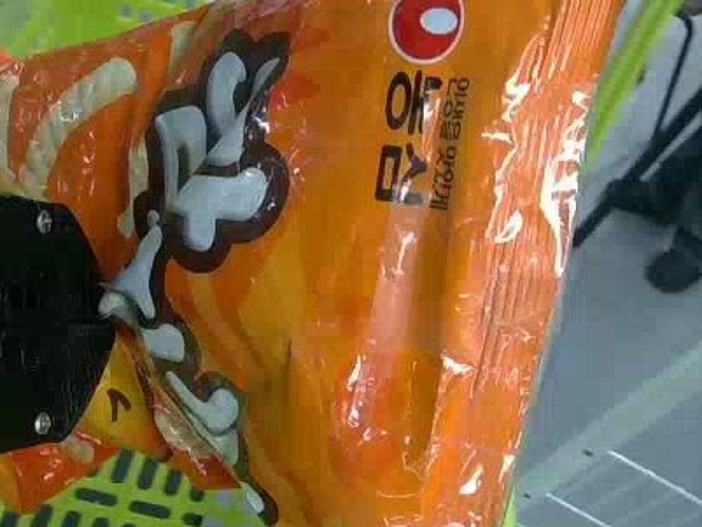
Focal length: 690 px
<question>Need depth of the spot at column 2, row 238 from the camera. In cm, please.</question>
<answer>12.9 cm</answer>
<question>Need depth of the spot at column 613, row 347 from the camera. In cm, please.</question>
<answer>132.6 cm</answer>
<question>Need depth of the spot at column 18, row 389 from the camera. In cm, please.</question>
<answer>12.8 cm</answer>
<question>Need depth of the spot at column 568, row 468 from the camera. In cm, please.</question>
<answer>43.1 cm</answer>
